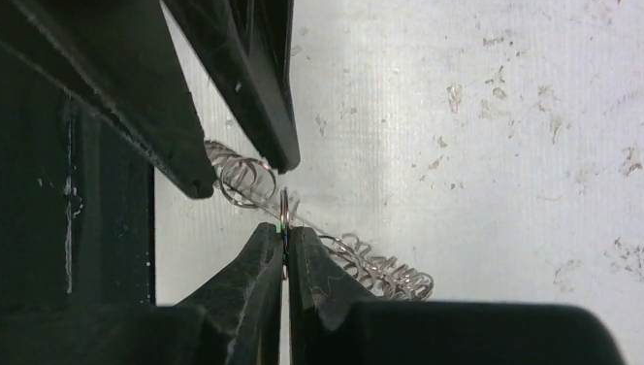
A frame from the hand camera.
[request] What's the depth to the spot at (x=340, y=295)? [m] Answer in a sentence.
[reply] The scene depth at the spot at (x=340, y=295) is 0.084 metres.
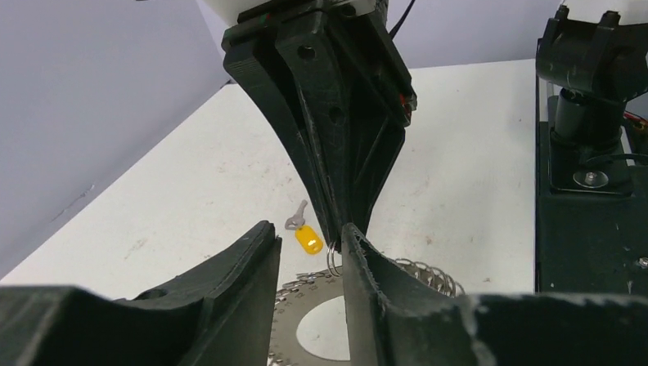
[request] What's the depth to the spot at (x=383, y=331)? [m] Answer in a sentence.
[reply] The scene depth at the spot at (x=383, y=331) is 0.051 metres.
